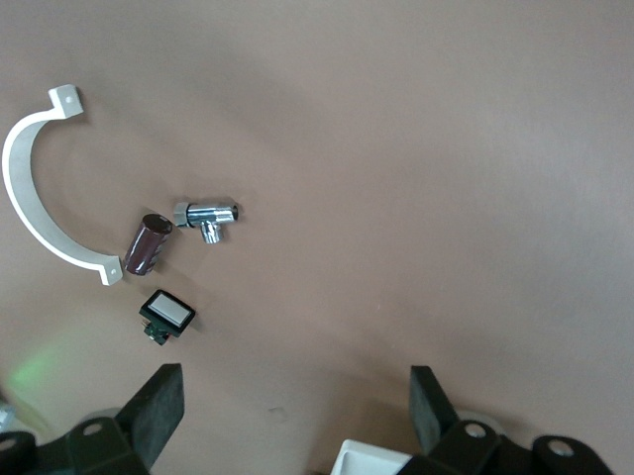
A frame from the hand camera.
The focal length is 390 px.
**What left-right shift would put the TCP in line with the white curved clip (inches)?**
Left 8.5 inches

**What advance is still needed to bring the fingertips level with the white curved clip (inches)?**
Roughly 7.5 inches

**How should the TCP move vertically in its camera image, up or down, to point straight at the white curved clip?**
Up

